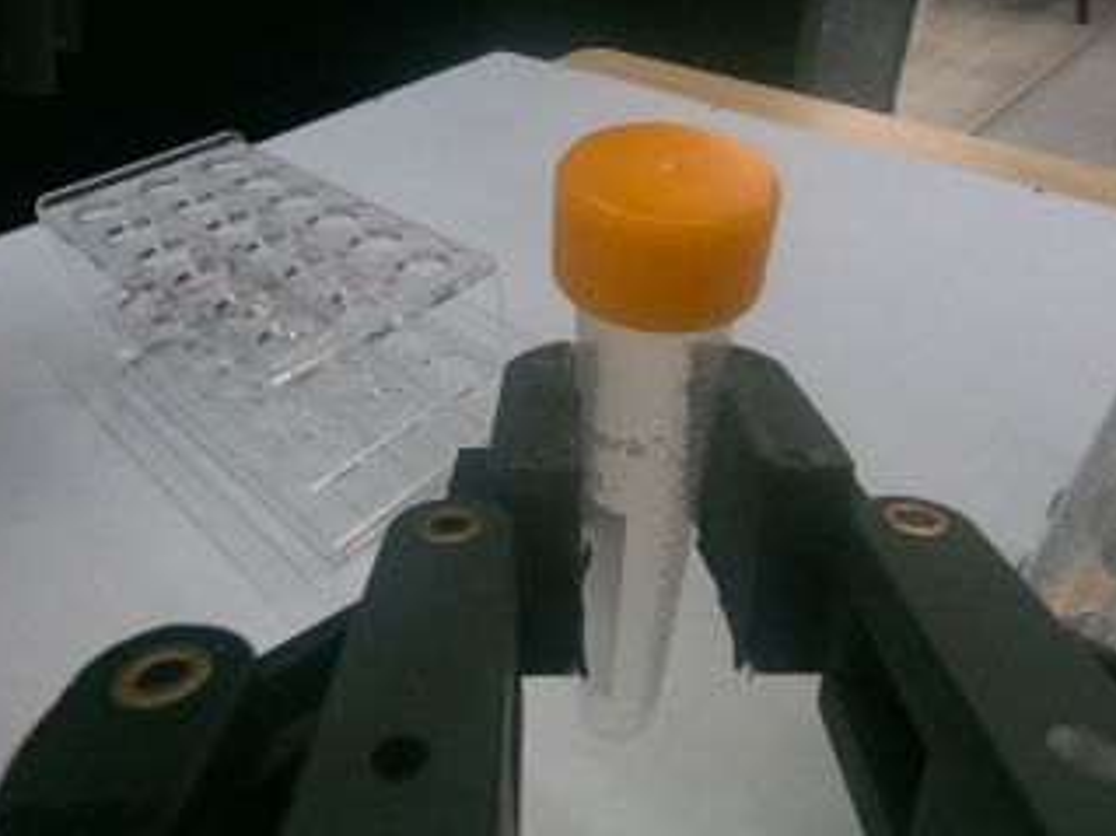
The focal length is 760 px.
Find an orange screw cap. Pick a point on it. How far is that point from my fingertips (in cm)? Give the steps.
Where the fingertips would meet: at (643, 460), depth: about 11.2 cm
Orange screw cap: at (666, 222), depth: about 6.4 cm
Forward = object depth - fingertip depth = 6.4 - 11.2 = -4.8 cm
Right of the fingertips: about -0.2 cm
Down from the fingertips: about -2.3 cm
Total distance = sqrt(forward^2 + right^2 + down^2) = sqrt((-4.8)^2 + (-0.2)^2 + (-2.3)^2) = 5.3 cm
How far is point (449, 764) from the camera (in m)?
0.048
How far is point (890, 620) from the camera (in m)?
0.064
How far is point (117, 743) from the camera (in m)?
0.051
